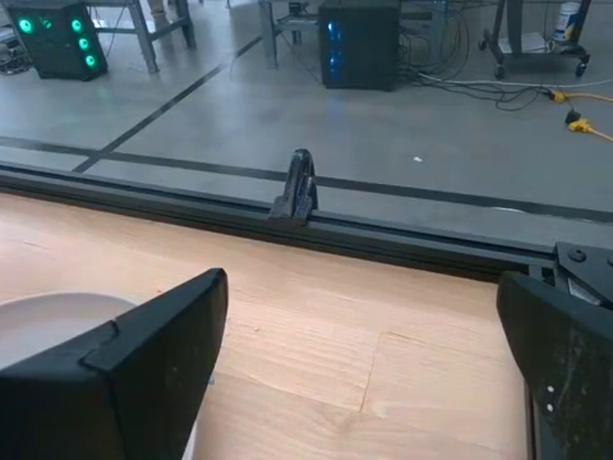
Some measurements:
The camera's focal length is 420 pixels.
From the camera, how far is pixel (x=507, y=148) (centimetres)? I'd estimate 181.1 centimetres.
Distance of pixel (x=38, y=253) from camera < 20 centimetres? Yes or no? no
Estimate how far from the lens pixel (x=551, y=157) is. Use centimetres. Close to 172.6 centimetres.
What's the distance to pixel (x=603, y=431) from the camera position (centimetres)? Maybe 7.0 centimetres.
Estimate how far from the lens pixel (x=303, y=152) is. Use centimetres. Depth: 31.0 centimetres.
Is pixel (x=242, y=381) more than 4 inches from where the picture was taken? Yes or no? yes
